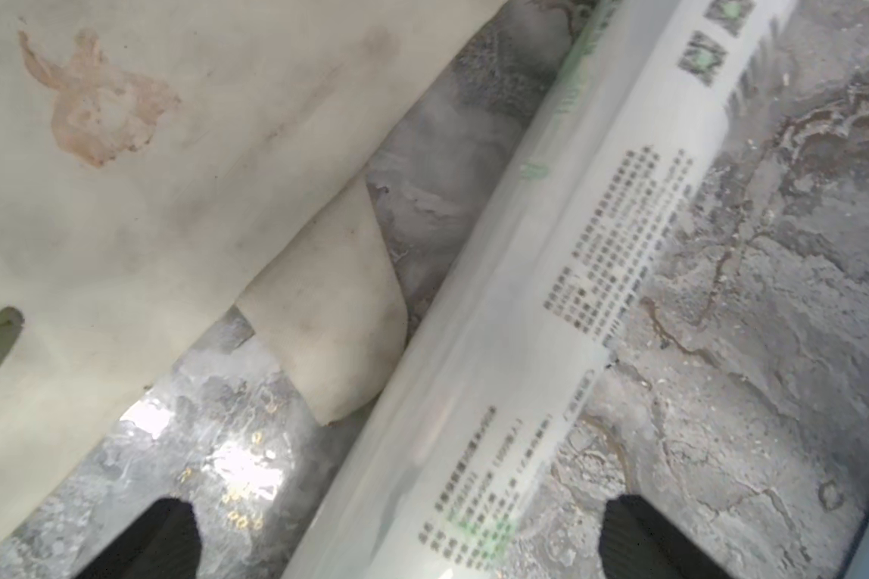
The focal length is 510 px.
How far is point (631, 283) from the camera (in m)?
0.129
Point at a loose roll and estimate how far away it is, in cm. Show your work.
Pixel: (590, 225)
Edge pixels: (440, 289), (599, 377)
Span in pixels = sqrt((599 - 440)^2 + (377 - 289)^2) = 182 px
Actual span ≈ 4.5 cm
Depth = focal length * actual span / span in pixels = 510 * 4.5 / 182 = 12.6 cm
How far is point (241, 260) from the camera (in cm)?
14.2
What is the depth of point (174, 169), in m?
0.138
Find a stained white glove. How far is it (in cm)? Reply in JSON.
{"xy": [39, 130], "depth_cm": 13.1}
